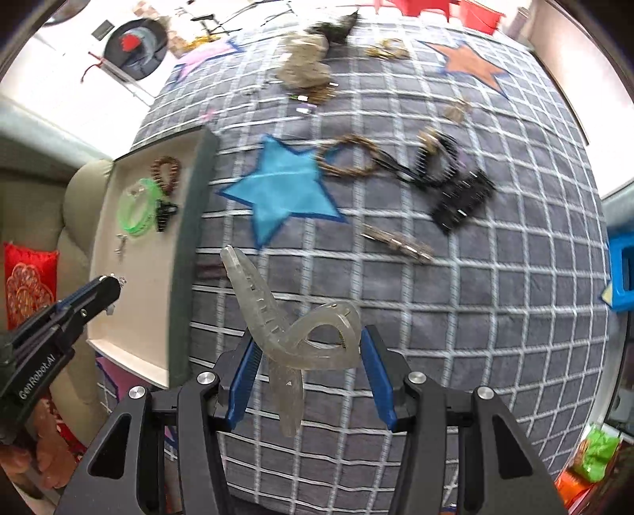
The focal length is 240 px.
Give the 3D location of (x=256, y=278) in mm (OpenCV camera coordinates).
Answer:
(-27, 4, 120)

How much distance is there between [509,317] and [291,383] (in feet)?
0.652

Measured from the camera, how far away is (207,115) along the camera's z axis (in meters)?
0.272

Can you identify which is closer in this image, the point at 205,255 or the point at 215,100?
the point at 205,255

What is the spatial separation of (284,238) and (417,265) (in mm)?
120

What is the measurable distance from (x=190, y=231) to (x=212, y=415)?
20.7 centimetres

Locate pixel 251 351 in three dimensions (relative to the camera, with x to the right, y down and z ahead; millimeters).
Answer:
(-25, 35, 98)

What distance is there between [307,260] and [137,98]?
136.1 centimetres

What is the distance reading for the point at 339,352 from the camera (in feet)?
0.351

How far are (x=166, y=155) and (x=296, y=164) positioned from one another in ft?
0.650

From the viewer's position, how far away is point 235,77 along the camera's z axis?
0.275m

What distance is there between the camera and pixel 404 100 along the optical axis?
21.2cm

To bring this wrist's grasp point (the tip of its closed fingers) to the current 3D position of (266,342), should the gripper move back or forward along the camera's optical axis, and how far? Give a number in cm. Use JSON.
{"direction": "back", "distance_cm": 2.6}

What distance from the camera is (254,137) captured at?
24.5cm

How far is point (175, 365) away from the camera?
0.677 feet

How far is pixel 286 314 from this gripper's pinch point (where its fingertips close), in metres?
0.087

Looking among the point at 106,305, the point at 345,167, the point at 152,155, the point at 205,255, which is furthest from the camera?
the point at 152,155

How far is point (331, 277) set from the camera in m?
0.207

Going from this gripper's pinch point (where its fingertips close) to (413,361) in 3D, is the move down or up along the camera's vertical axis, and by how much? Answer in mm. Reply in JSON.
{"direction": "down", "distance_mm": 40}

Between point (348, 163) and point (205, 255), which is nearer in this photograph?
point (348, 163)

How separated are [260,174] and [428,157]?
0.560 feet

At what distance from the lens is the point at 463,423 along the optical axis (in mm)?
61

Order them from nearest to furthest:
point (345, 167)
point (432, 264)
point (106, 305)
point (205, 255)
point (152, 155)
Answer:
point (106, 305)
point (432, 264)
point (345, 167)
point (205, 255)
point (152, 155)

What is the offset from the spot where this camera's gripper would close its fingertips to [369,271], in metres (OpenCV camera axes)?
(0.048, -0.035, 0.072)

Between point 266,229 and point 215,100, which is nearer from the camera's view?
point 266,229

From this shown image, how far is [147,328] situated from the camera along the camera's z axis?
0.815 feet

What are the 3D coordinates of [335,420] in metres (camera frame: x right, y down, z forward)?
(0.023, 0.136, 0.191)
